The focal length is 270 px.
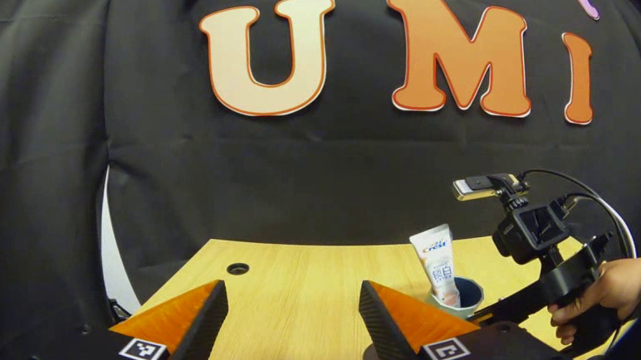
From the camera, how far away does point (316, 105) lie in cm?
58.9

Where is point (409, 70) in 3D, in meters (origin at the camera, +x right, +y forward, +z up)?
(0.206, 0.526, 0.272)

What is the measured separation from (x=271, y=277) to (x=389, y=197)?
370mm

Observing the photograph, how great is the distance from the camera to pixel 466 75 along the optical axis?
508 mm

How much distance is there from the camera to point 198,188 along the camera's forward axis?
70.3 cm

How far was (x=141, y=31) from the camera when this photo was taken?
1.618ft

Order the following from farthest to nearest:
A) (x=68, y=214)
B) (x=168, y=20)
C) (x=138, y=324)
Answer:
(x=168, y=20) > (x=68, y=214) > (x=138, y=324)

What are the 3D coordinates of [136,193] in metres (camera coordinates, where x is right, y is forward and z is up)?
(-0.506, 0.610, -0.049)

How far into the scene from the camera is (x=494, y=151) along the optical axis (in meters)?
0.582

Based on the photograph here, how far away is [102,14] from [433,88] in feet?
2.869

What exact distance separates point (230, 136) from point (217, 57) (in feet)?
0.783

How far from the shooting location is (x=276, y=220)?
2.351 ft

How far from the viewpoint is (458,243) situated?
2.275 feet

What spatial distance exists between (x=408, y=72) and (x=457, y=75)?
0.405 ft

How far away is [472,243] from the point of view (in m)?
0.685

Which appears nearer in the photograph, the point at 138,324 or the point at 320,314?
the point at 138,324

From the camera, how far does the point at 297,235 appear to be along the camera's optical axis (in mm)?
729

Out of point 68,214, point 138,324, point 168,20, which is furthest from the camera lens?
point 168,20

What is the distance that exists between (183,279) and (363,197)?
512 mm

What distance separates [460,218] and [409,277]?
23.7cm

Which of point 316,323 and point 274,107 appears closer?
point 316,323

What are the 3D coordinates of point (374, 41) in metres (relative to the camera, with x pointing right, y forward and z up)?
(0.128, 0.513, 0.346)
